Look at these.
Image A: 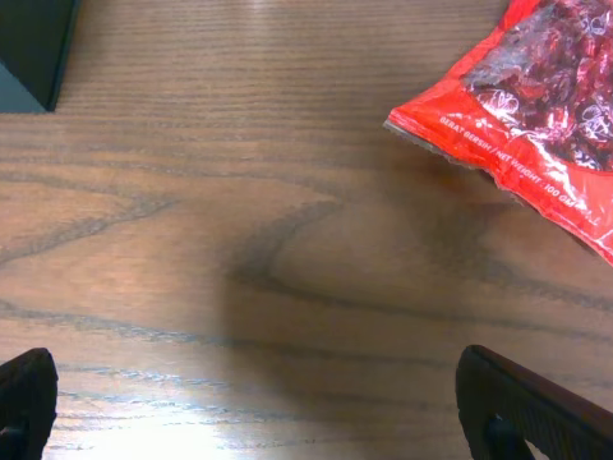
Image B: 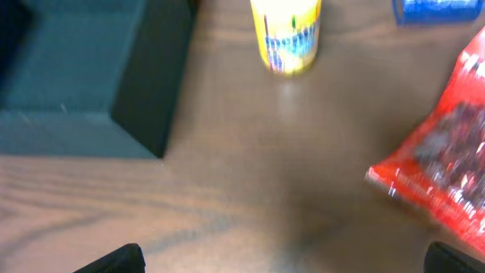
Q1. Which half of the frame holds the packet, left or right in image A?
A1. Right

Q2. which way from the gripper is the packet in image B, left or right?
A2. Right

